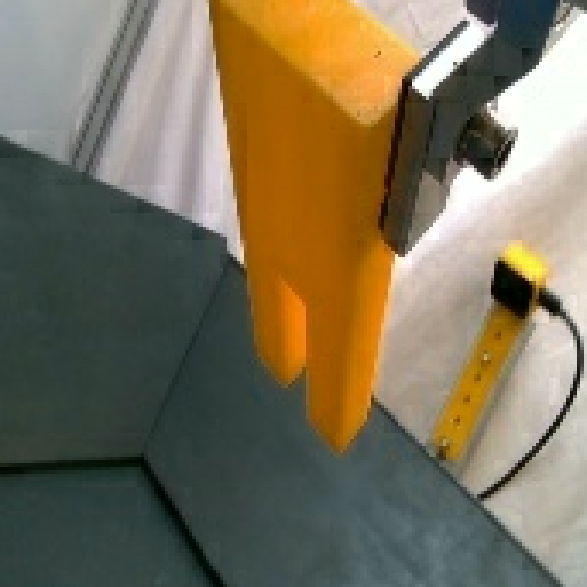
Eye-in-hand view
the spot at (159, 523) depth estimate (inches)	19.5
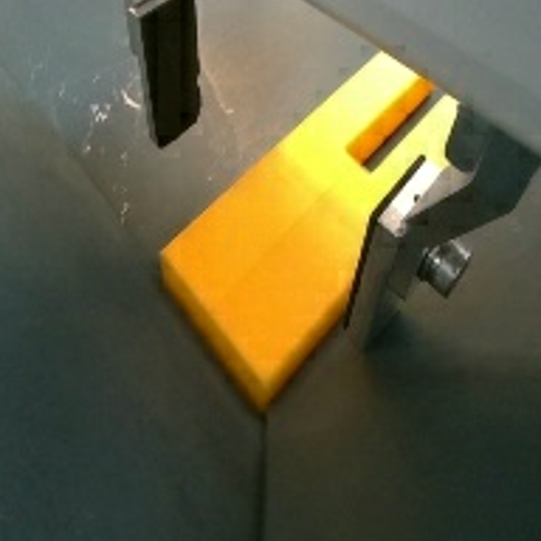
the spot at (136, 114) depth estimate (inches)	8.3
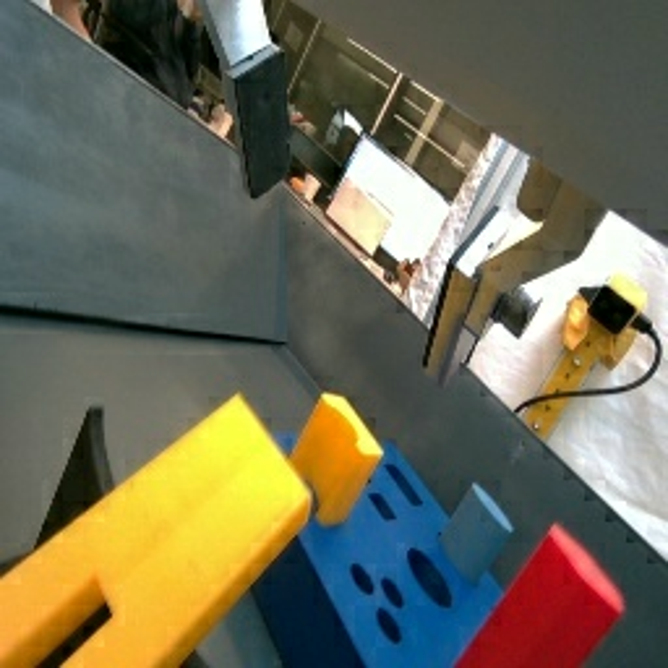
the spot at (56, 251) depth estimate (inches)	13.3
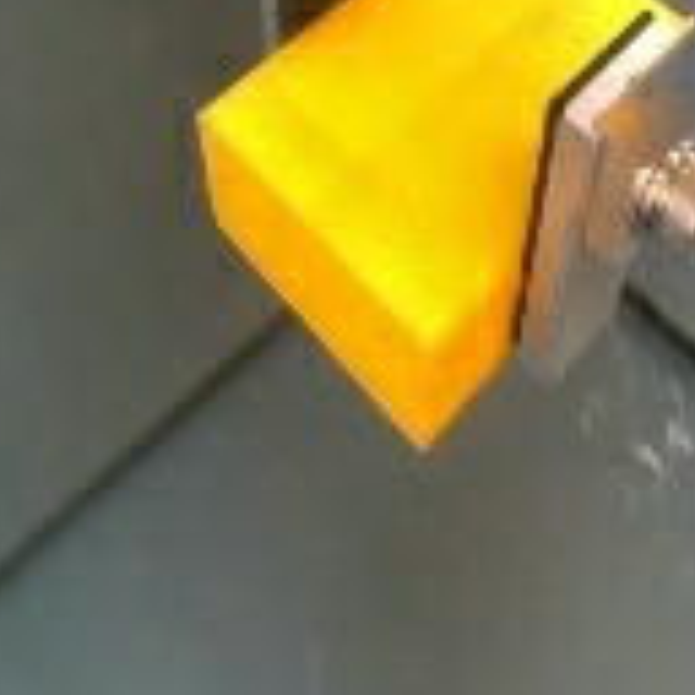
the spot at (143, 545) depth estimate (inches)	11.8
